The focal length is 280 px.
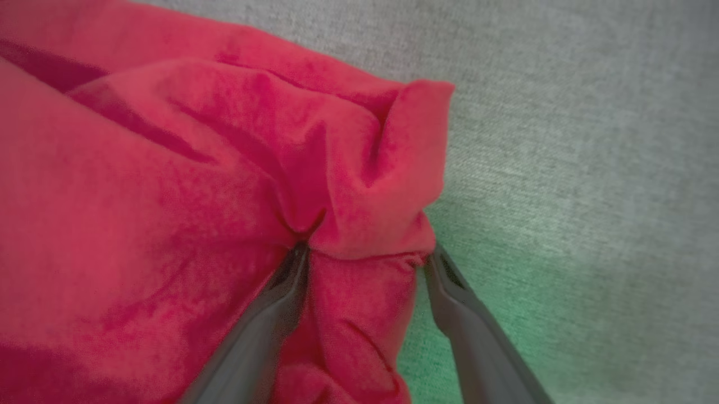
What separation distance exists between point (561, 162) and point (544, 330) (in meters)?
0.061

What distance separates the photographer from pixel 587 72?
0.097 meters

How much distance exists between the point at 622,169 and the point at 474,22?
7.4 cm

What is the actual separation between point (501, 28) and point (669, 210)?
8.9 cm

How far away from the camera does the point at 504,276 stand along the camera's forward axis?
10.1 centimetres

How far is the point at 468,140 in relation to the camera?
100 millimetres

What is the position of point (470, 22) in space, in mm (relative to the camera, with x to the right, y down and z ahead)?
(40, -65, 98)

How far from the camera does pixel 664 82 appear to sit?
0.308 ft

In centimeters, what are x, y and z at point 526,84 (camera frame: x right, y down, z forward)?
(6.0, -4.2, 9.8)

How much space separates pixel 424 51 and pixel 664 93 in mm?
87

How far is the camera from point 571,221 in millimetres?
98

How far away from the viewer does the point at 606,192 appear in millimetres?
97

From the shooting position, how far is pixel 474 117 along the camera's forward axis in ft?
0.325

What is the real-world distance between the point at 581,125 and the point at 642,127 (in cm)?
2.2

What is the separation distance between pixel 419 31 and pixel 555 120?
5.8 centimetres

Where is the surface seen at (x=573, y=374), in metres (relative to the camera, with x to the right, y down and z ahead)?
(0.080, 0.064, 0.100)

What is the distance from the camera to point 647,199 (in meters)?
0.095

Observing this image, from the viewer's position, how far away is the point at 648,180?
0.095 meters
